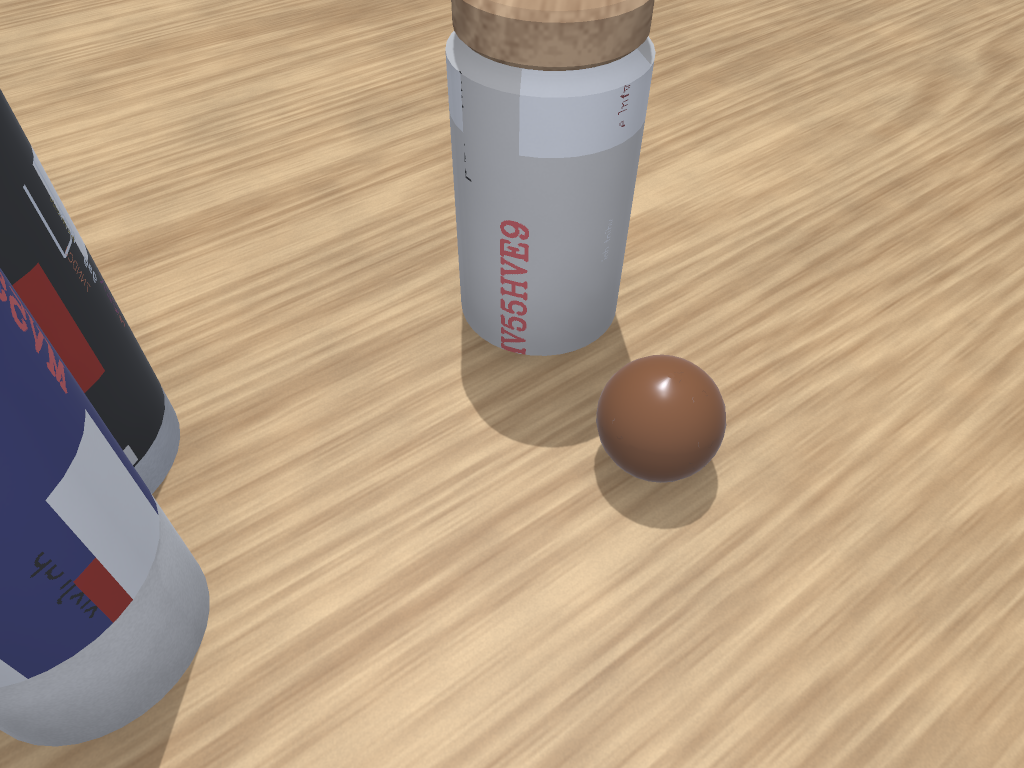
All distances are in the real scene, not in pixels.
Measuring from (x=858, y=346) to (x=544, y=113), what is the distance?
6.28 inches

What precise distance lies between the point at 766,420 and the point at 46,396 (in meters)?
0.21

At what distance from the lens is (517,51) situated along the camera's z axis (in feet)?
0.61

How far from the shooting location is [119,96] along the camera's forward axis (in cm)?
40.1

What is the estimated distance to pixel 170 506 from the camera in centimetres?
22.8

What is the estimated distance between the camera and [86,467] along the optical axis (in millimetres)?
144

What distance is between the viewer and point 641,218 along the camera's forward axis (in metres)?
0.33

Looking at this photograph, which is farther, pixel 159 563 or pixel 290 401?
pixel 290 401

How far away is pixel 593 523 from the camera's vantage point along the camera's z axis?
8.85 inches

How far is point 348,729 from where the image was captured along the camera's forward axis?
0.18 metres

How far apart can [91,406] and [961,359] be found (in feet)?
0.93

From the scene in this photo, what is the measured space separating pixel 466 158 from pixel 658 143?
18.7cm

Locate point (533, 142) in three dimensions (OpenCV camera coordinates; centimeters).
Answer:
(0.6, -6.7, 20.0)

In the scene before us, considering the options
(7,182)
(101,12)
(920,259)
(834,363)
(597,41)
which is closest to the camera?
(7,182)

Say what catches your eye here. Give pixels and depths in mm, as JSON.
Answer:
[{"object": "jar", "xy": [545, 162], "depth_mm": 204}]

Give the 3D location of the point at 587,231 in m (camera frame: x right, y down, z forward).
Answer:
(0.024, -0.048, 0.226)

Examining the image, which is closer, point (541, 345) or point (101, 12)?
point (541, 345)

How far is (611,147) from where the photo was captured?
0.21m
